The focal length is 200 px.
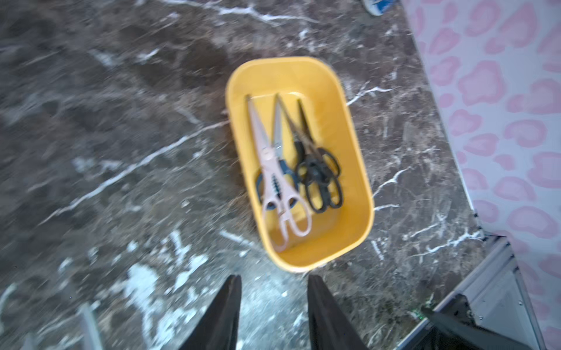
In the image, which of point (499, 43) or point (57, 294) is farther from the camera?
point (499, 43)

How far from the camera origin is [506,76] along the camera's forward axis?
0.417 meters

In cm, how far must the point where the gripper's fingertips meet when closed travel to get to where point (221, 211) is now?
18.7

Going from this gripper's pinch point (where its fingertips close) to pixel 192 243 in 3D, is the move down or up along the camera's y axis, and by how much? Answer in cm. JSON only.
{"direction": "down", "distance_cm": 3.3}

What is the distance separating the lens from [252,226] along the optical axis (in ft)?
0.917

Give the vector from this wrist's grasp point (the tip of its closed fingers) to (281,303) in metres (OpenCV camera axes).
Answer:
(0.011, 0.123, 0.184)

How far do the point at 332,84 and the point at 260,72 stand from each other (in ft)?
0.345

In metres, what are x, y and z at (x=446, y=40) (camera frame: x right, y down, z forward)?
(0.423, -0.308, 0.480)

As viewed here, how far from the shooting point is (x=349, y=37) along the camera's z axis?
1.268 ft

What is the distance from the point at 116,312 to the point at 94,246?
2.90 inches

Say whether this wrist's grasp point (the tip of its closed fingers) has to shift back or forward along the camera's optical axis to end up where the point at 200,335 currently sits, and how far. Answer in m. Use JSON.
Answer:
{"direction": "back", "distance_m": 0.036}

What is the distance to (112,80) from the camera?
0.243m

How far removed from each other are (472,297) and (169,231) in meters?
0.603

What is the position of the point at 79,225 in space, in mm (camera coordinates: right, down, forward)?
(-215, 53, 216)

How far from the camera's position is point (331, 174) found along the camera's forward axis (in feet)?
0.994

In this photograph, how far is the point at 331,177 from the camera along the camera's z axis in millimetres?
298

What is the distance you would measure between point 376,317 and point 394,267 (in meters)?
0.085

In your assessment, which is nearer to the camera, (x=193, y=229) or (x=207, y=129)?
(x=193, y=229)

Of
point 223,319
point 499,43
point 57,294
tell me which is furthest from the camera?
point 499,43

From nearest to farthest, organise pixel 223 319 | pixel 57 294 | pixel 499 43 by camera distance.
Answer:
pixel 223 319 < pixel 57 294 < pixel 499 43

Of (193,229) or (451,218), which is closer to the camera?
(193,229)

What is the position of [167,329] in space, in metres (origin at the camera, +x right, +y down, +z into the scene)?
(-0.126, 0.172, 0.231)

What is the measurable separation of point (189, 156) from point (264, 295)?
0.207 meters

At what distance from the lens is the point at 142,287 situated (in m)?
0.228

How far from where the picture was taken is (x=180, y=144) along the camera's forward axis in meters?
0.261

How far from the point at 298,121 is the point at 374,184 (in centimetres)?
18.0

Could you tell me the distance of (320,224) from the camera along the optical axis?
309mm
